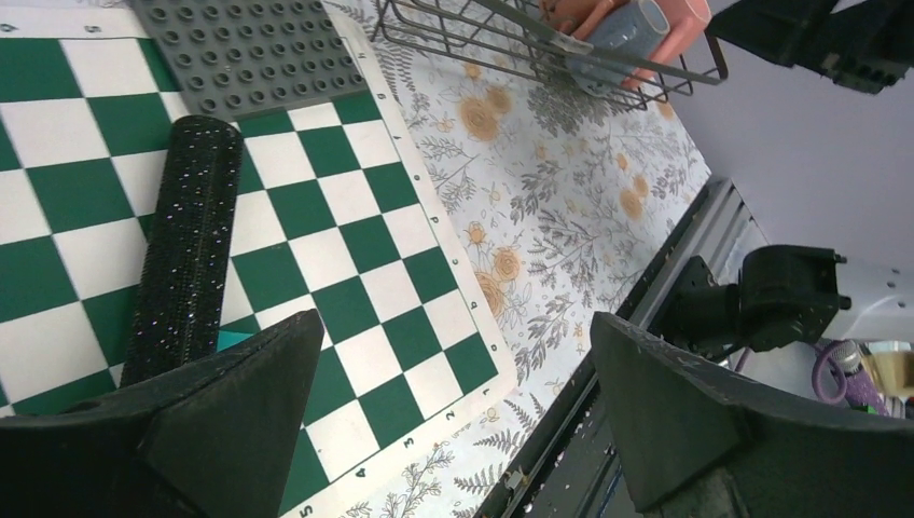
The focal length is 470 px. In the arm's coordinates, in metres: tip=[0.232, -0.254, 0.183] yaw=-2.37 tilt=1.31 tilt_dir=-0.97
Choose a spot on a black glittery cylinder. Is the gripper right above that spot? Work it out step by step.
Black glittery cylinder: pixel (182, 283)
Going straight down, the gripper lands at: (302, 382)
Gap right in the picture ≈ -0.075 m
Gap up in the picture ≈ 0.037 m
Picture right, in the arm's axes = (cos(yaw), sin(yaw)) = (cos(-2.37), sin(-2.37)) = (-0.717, -0.697)
Picture up, in the arm's axes = (-sin(yaw), cos(yaw)) = (0.697, -0.717)
Move = gap right · picture right + gap up · picture up = -0.075 · (-0.717, -0.697) + 0.037 · (0.697, -0.717) = (0.080, 0.026) m
New position = tip + move = (0.232, -0.254) + (0.080, 0.026) = (0.312, -0.228) m
Distance to move = √(0.080² + 0.026²) = 0.084 m
Lined up (within 0.02 m)? 0.084 ≥ 0.02, so no
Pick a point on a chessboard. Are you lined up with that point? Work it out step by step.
Chessboard: pixel (347, 248)
Going straight down, the gripper lands at: (302, 382)
Gap right in the picture ≈ 0.019 m
Gap up in the picture ≈ 0.092 m
Picture right, in the arm's axes = (cos(yaw), sin(yaw)) = (cos(-2.37), sin(-2.37)) = (-0.717, -0.697)
Picture up, in the arm's axes = (-sin(yaw), cos(yaw)) = (0.697, -0.717)
Move = gap right · picture right + gap up · picture up = 0.019 · (-0.717, -0.697) + 0.092 · (0.697, -0.717) = (0.051, -0.079) m
New position = tip + move = (0.232, -0.254) + (0.051, -0.079) = (0.283, -0.333) m
Distance to move = √(0.051² + (-0.079)²) = 0.094 m
Lined up (within 0.02 m)? 0.094 ≥ 0.02, so no
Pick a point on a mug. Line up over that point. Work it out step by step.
Mug: pixel (633, 29)
Going straight down, the gripper lands at: (302, 382)
Gap right in the picture ≈ 0.239 m
Gap up in the picture ≈ 0.336 m
Picture right, in the arm's axes = (cos(yaw), sin(yaw)) = (cos(-2.37), sin(-2.37)) = (-0.717, -0.697)
Picture up, in the arm's axes = (-sin(yaw), cos(yaw)) = (0.697, -0.717)
Move = gap right · picture right + gap up · picture up = 0.239 · (-0.717, -0.697) + 0.336 · (0.697, -0.717) = (0.063, -0.407) m
New position = tip + move = (0.232, -0.254) + (0.063, -0.407) = (0.295, -0.661) m
Distance to move = √(0.063² + (-0.407)²) = 0.412 m
Lined up already (within 0.02 m)? 0.412 ≥ 0.02, so no
